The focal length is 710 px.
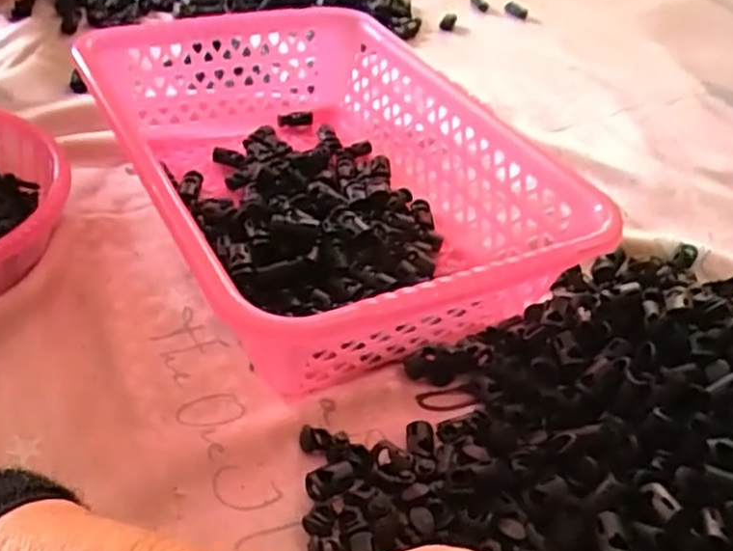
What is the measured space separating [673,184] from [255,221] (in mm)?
315

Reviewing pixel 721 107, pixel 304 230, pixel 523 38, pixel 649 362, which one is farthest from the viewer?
pixel 523 38

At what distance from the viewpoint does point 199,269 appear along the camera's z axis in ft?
0.961

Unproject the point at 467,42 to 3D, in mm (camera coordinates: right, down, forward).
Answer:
(100, -232, 712)

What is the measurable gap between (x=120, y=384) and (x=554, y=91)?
0.464m

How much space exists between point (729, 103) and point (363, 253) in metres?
0.452

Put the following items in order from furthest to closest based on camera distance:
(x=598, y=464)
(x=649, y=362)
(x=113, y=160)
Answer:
(x=113, y=160)
(x=649, y=362)
(x=598, y=464)

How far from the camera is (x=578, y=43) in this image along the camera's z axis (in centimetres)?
71.8

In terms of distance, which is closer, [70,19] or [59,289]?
[59,289]

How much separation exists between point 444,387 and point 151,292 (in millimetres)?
165

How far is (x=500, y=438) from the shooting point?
0.322 meters

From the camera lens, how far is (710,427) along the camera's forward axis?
311 millimetres

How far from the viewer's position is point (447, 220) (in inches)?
18.21

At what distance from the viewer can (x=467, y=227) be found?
450mm

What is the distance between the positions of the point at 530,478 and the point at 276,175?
0.252 m

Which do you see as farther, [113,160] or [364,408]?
[113,160]

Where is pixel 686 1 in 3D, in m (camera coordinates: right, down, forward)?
(0.379, -0.326, 0.859)

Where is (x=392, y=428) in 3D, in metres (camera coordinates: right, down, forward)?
(0.012, 0.074, 0.340)

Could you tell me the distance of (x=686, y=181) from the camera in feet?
1.752

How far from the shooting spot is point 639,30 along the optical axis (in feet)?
2.485

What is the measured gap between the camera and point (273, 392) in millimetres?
339

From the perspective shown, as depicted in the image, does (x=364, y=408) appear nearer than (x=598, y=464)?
No

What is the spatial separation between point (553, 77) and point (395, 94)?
0.220 m
